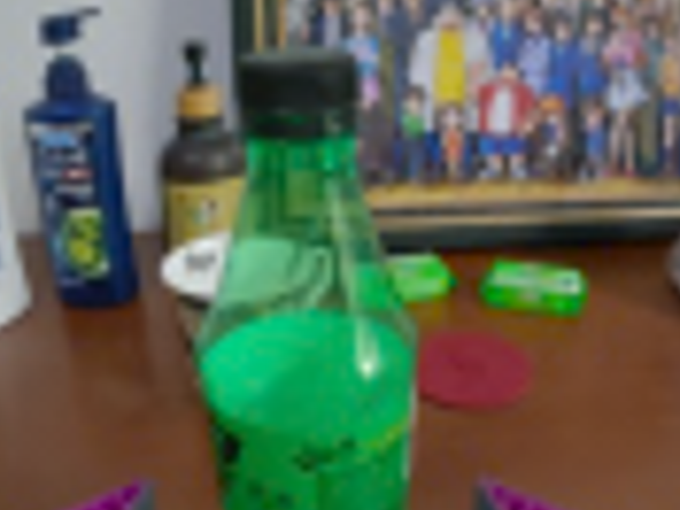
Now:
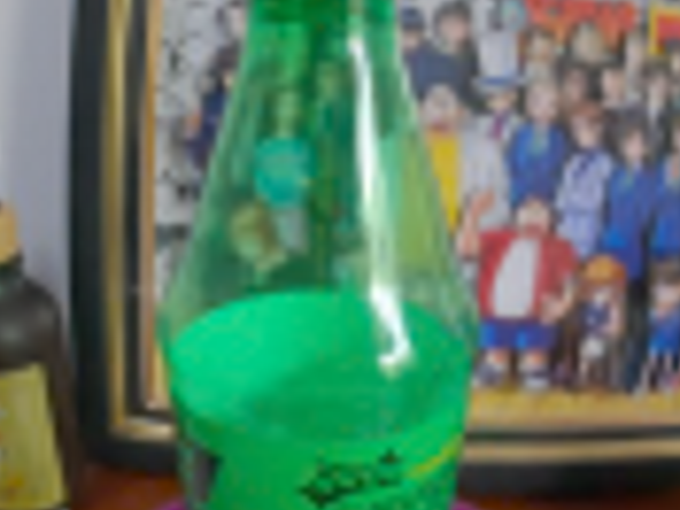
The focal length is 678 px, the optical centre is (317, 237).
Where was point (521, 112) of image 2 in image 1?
[494, 15]
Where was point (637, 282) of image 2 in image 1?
[572, 110]
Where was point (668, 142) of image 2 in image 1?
[583, 29]
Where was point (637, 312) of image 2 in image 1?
[575, 128]
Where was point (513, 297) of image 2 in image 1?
[500, 121]
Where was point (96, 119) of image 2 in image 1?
[248, 33]
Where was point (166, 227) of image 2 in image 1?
hidden
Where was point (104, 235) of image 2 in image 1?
hidden
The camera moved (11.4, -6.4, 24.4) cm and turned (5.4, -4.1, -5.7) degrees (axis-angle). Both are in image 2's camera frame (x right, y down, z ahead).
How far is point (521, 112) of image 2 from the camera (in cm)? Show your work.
In image 1: (494, 15)
Lens distortion: too large to triangulate
Depth ≈ 35.1 cm
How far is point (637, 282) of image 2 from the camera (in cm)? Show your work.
In image 1: (572, 110)
Lens distortion: too large to triangulate
Depth ≈ 35.8 cm
